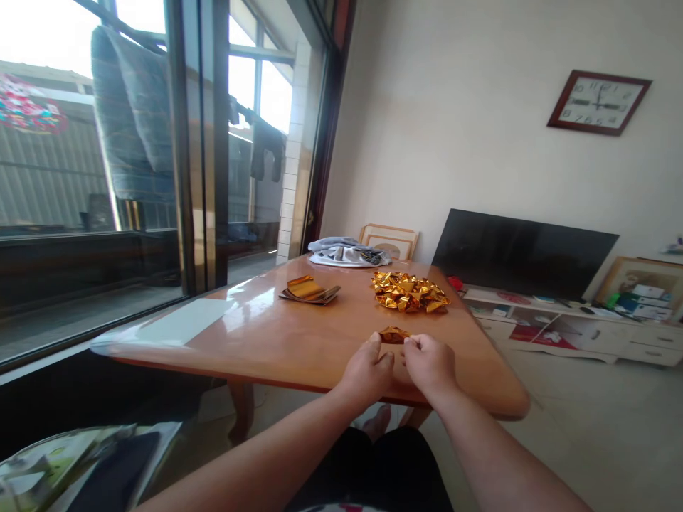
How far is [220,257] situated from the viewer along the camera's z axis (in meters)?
1.09

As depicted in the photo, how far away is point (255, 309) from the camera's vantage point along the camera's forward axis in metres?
0.67

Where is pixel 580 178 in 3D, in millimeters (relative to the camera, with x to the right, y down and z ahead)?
(1658, -727, 1311)

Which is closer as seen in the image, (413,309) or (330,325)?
(330,325)

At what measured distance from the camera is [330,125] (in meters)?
1.52

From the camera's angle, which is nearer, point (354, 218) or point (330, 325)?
point (330, 325)

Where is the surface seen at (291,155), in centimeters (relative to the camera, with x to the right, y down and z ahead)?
(-31.9, -91.4, 169.7)

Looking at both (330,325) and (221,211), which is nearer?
(330,325)

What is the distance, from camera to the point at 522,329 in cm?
159.9

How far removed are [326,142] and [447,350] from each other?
173.0 centimetres

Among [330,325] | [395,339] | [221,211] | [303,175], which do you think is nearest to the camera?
[395,339]

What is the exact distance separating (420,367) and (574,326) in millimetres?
2186

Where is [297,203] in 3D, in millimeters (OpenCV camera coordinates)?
(-292, -495, 1737)

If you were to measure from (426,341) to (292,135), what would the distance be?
1.86m

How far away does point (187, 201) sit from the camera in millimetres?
965

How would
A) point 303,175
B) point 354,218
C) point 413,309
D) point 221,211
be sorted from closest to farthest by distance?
1. point 413,309
2. point 221,211
3. point 303,175
4. point 354,218

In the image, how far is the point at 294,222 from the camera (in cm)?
181.9

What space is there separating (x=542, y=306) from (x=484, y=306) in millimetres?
390

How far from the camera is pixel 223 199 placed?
0.97 metres

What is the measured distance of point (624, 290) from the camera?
1550mm

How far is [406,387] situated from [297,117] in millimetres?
1846

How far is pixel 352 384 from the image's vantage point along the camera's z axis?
293mm

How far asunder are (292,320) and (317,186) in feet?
4.54
